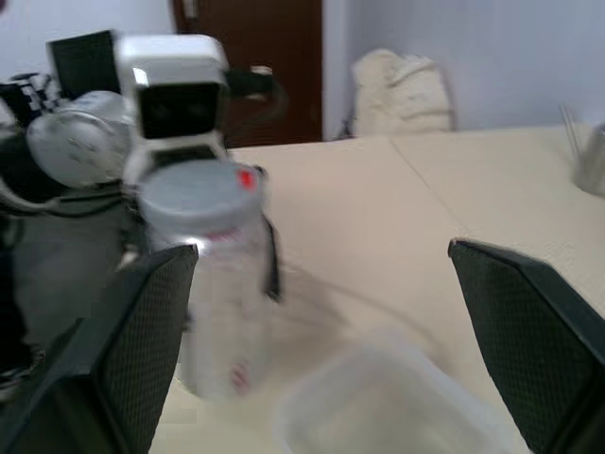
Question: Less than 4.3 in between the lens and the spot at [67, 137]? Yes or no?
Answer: No.

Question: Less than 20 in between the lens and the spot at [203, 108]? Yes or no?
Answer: Yes.

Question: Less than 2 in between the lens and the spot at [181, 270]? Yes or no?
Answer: No.

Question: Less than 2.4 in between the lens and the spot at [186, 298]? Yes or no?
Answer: No.

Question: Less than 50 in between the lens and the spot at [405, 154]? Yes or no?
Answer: Yes.

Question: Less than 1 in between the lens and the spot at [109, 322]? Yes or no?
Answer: No.

